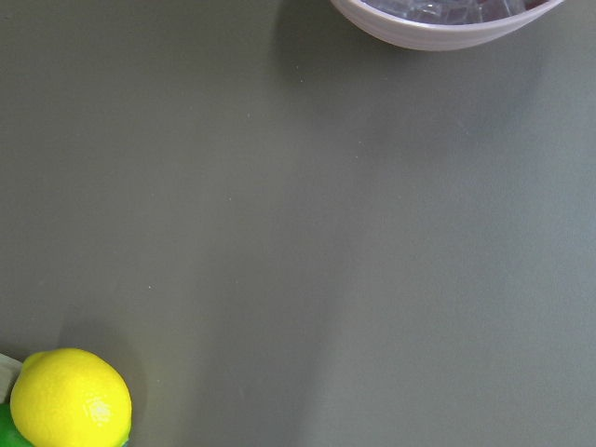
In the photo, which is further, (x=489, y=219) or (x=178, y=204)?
(x=178, y=204)

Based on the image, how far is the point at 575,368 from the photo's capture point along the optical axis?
0.308 meters

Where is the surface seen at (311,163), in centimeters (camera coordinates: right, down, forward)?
(1.0, -4.6, 33.7)

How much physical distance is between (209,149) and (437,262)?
0.198 metres

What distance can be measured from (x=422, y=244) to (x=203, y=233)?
0.170 metres

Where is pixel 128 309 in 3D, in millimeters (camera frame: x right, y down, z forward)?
(-137, 71, 348)

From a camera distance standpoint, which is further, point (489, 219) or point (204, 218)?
point (204, 218)

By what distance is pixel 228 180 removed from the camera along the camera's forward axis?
0.343 m

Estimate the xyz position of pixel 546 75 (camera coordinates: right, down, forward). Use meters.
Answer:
(0.184, -0.109, 0.320)

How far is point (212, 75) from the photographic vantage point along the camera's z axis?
34.9 centimetres

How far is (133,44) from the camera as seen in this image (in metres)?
0.358

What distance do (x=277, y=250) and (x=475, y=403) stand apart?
0.606ft

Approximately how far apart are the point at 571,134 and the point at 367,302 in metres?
0.195

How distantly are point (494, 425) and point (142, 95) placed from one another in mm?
372

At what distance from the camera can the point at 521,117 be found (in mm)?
321

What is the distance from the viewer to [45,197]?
1.183ft

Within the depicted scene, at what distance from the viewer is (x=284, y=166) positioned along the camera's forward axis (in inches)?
13.34

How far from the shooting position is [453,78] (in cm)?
32.8

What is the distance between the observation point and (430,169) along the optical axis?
1.070 feet

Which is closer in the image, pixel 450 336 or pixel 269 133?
pixel 450 336

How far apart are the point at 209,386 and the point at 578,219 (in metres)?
0.304
